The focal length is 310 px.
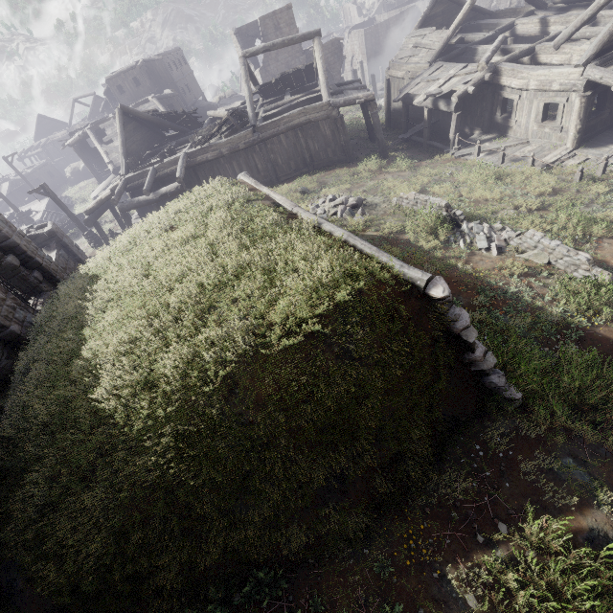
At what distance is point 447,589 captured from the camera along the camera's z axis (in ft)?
12.8

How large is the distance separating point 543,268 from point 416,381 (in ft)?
22.1

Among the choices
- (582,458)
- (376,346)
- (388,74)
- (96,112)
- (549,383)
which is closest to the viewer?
(376,346)

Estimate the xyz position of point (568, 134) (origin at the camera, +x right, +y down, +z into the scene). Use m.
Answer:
(11.90, -7.81, 13.92)

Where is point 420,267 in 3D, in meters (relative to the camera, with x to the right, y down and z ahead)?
(3.55, -1.20, 9.52)

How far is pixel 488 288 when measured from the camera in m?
8.24

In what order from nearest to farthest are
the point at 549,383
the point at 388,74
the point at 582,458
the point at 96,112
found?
the point at 582,458, the point at 549,383, the point at 388,74, the point at 96,112

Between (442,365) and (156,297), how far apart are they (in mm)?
4727

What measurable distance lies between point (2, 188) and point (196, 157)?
43329 mm

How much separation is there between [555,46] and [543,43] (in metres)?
1.19

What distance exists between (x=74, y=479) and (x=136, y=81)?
163ft

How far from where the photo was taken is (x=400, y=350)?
433 centimetres

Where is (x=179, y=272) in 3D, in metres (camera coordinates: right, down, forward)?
(-2.37, -0.63, 5.72)

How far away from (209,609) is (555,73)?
20.7 meters

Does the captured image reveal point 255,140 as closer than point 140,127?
Yes

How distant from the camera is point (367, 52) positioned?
1816 inches

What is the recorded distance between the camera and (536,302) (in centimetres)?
757

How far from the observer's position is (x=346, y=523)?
171 inches

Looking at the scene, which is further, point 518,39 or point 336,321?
point 518,39

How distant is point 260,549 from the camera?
13.4ft

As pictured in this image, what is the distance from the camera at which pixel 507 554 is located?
4.10 meters

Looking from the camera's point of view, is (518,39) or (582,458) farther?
(518,39)

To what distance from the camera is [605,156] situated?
12.1 meters
